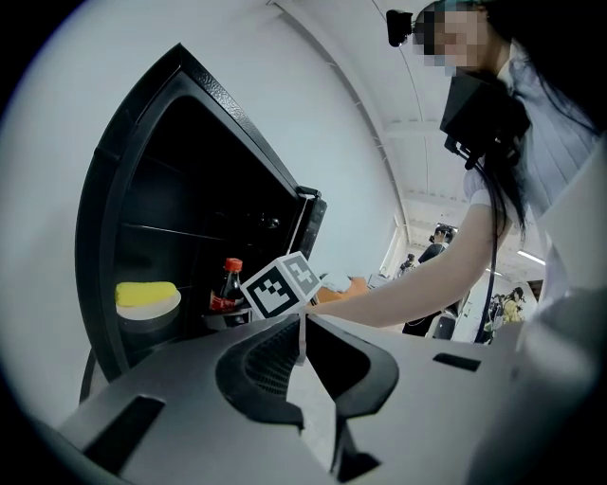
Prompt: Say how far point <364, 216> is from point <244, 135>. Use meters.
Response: 2.17 m

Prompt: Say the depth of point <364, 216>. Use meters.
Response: 2.06 m

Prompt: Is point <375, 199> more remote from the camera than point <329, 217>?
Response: yes

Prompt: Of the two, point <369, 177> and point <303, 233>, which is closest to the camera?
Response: point <303, 233>

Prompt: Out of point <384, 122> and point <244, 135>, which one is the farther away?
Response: point <384, 122>

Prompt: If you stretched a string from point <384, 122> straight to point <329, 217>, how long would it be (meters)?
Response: 1.66 m

